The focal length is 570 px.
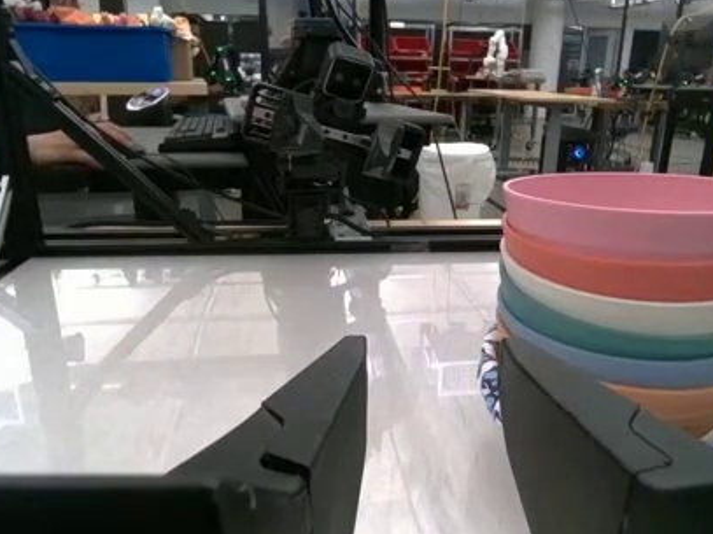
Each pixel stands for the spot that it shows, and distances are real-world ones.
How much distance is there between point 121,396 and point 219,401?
80 millimetres

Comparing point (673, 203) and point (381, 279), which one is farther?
point (381, 279)

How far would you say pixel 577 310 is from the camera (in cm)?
27.1

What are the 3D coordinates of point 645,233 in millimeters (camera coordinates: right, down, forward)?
(129, -15, 247)

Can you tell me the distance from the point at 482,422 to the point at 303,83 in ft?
1.294

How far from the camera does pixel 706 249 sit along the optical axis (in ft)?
0.811

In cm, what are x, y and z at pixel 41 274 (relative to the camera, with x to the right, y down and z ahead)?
(-39.7, 0.9, 72.5)

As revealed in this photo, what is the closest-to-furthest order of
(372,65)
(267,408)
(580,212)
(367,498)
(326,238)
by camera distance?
(267,408), (580,212), (367,498), (372,65), (326,238)

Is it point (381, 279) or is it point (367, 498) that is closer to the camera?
point (367, 498)

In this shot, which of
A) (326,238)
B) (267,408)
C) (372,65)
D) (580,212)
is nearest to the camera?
(267,408)

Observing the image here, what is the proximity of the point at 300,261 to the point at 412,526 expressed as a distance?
489mm

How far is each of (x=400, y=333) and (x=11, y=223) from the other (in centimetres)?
57.7

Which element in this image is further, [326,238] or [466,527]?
[326,238]

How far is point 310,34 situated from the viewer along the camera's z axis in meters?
0.601

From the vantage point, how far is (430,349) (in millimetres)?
533

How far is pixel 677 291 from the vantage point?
9.95 inches

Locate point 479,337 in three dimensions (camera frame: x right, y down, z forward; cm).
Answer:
(12.2, 6.9, 55.7)

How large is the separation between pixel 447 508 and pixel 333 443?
0.984 feet

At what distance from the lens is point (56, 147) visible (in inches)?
34.43

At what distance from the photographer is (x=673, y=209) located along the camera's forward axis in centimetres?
35.5

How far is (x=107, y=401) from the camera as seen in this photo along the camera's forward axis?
45.4 cm

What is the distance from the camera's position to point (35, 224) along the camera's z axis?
80.5cm

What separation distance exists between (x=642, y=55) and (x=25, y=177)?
5.765m
